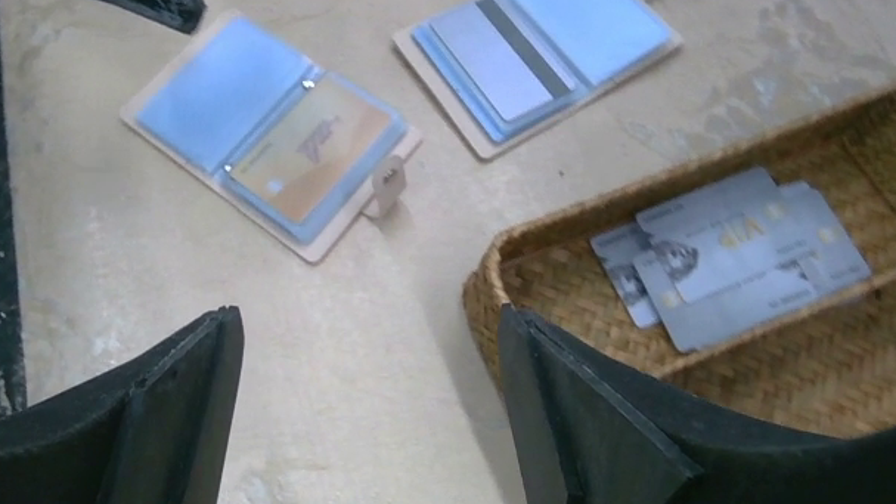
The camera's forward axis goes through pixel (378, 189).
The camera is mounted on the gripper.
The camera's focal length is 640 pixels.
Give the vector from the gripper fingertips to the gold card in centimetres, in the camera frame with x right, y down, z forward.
[-2.7, -7.1, 23.4]
